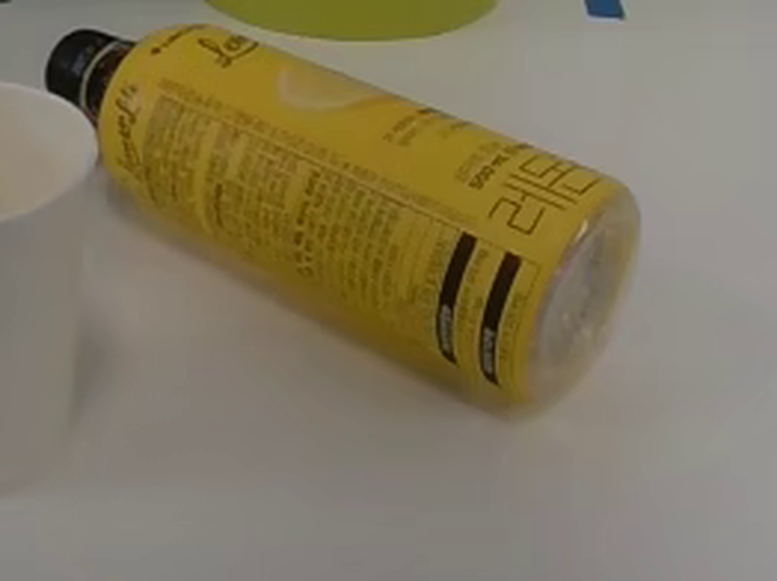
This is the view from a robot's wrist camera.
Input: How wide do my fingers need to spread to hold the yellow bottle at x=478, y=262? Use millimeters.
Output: approximately 63 mm
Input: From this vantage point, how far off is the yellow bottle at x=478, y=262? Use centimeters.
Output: approximately 29.1 cm
